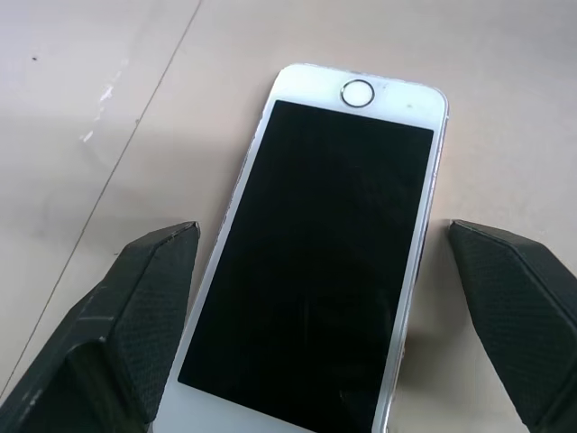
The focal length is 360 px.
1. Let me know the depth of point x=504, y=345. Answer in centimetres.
7.3 centimetres.
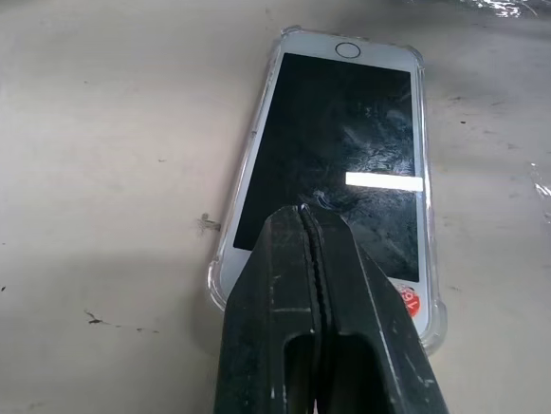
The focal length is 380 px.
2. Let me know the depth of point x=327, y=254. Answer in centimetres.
7.0 centimetres.
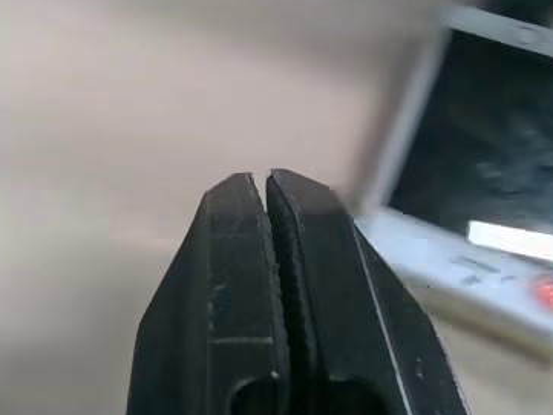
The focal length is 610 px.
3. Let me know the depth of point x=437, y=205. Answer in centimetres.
17.6 centimetres.
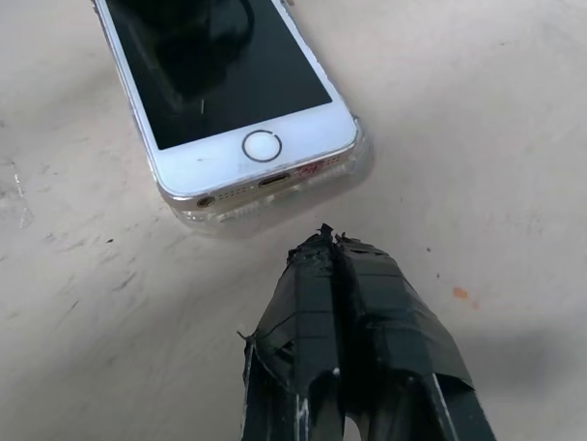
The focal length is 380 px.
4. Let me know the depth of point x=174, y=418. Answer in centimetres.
10.0 centimetres.
